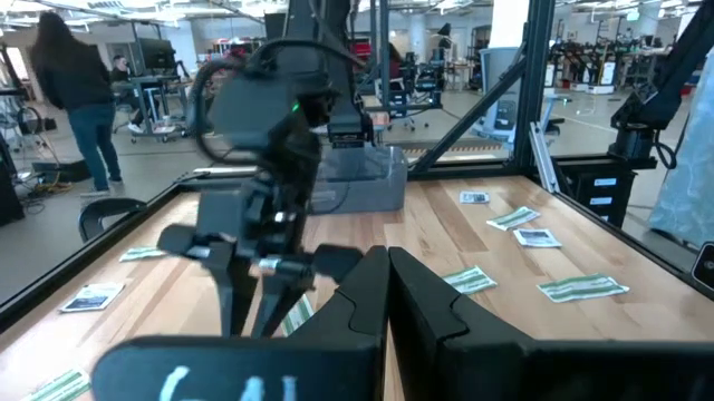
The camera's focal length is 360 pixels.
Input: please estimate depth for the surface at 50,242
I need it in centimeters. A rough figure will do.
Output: 260 cm
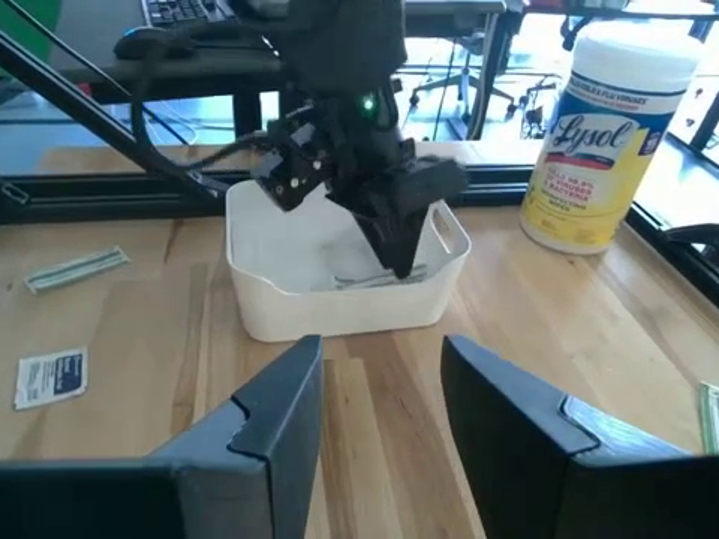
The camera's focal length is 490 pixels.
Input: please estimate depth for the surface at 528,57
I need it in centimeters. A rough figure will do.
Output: 337 cm
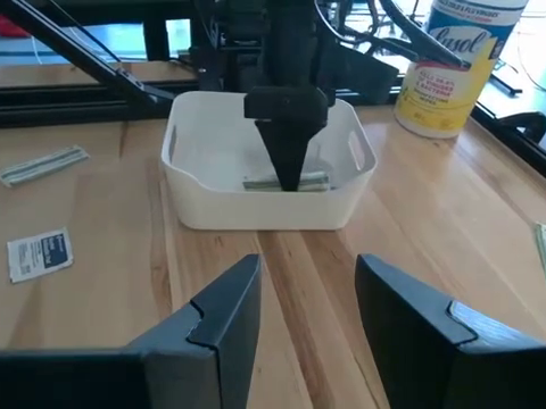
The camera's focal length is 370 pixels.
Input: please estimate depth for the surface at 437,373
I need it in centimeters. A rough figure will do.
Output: 6 cm
